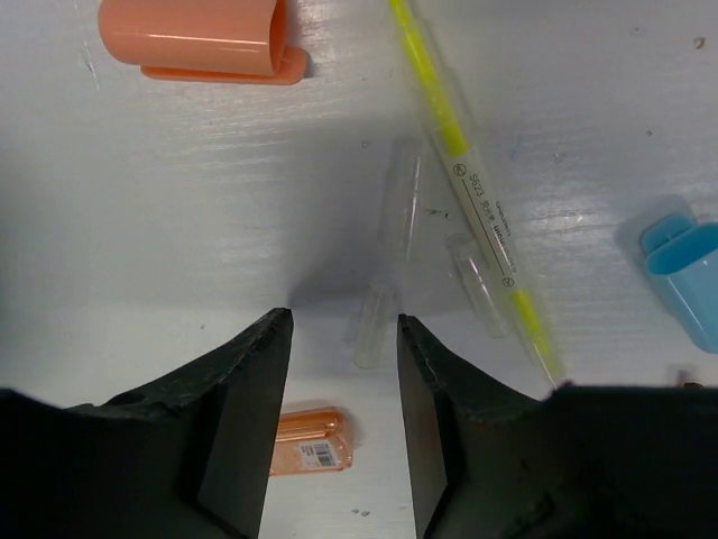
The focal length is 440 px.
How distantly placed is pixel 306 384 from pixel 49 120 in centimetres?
12.2

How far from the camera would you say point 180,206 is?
13.9cm

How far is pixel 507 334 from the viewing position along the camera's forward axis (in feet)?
0.513

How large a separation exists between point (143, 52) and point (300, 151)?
0.150ft

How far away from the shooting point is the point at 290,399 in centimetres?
17.9

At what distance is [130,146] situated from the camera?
130 millimetres

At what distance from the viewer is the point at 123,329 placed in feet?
0.543

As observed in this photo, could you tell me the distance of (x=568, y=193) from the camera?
13.0 centimetres

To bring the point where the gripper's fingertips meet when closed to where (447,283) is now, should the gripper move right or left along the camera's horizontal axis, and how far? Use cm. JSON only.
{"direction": "right", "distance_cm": 3.6}

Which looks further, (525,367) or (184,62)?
(525,367)

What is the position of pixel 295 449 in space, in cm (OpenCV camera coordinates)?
(-2.5, 7.1, 17.6)

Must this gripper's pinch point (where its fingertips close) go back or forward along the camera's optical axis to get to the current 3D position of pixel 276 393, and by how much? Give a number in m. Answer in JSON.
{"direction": "back", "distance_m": 0.023}

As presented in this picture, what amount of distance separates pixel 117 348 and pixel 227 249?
0.221ft

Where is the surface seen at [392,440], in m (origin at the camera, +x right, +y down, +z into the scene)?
(0.014, 0.072, 0.188)

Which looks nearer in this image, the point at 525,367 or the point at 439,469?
the point at 439,469

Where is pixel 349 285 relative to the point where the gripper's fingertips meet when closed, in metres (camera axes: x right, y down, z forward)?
(0.003, -0.013, 0.001)

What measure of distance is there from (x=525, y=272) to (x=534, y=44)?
6.7 centimetres

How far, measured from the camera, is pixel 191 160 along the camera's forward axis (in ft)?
0.431

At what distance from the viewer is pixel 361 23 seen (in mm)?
111

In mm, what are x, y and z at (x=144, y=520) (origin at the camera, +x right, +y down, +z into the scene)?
(-28, 32, 57)

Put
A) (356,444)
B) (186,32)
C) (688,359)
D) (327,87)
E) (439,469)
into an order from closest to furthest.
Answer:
(439,469) < (186,32) < (327,87) < (688,359) < (356,444)

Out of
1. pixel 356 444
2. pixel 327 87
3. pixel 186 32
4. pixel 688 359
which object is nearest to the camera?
pixel 186 32

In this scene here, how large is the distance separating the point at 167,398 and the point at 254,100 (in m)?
0.084

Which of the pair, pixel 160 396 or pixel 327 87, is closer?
pixel 160 396

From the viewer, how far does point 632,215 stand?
0.132 metres

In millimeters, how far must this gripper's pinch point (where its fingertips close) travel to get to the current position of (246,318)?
36

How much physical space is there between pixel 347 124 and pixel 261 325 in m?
0.062
